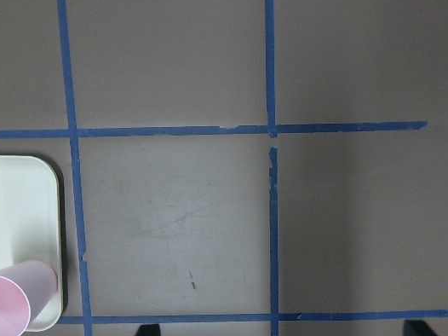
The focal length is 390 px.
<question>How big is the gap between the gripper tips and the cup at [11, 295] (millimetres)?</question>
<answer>Approximately 444 millimetres.</answer>
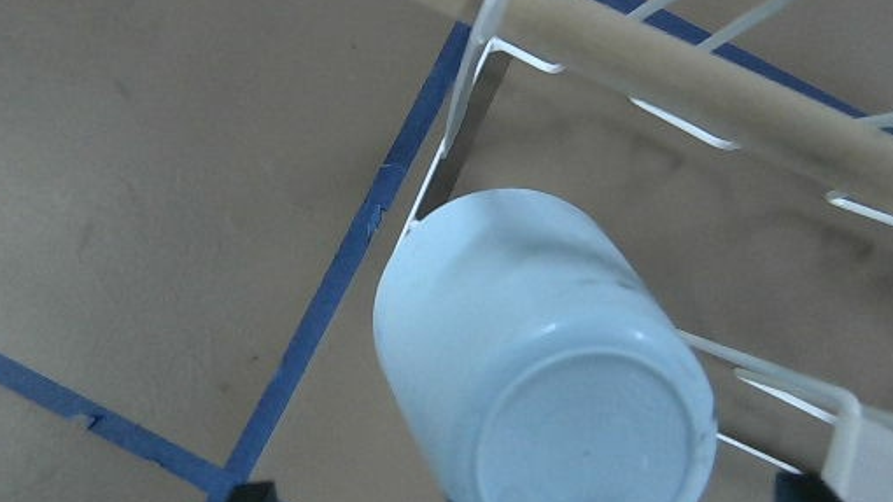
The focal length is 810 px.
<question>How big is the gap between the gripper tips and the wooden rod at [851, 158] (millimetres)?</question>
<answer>Approximately 90 millimetres.</answer>
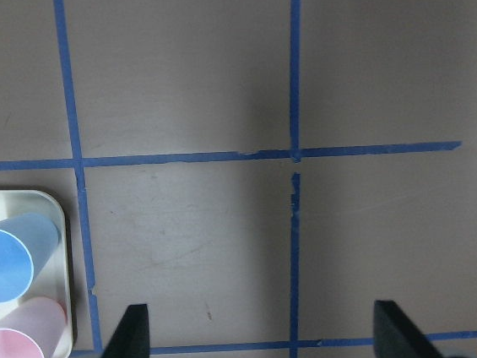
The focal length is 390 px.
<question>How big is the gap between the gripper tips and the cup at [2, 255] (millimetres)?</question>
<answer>Approximately 373 millimetres.</answer>
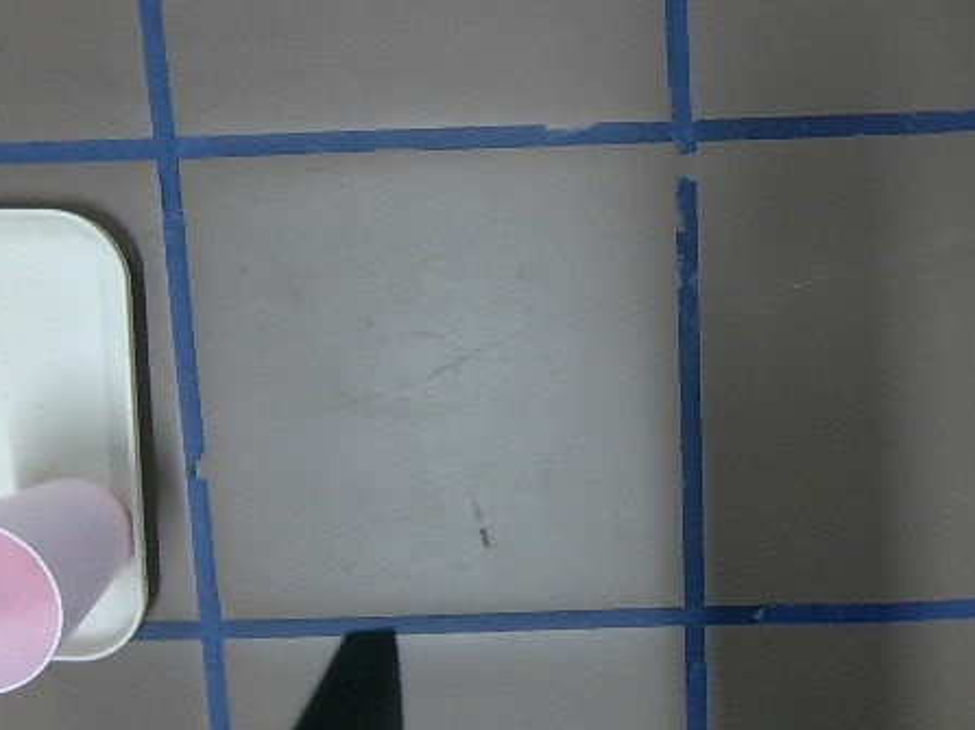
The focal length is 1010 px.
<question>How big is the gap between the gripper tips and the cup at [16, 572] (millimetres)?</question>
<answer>Approximately 441 millimetres.</answer>
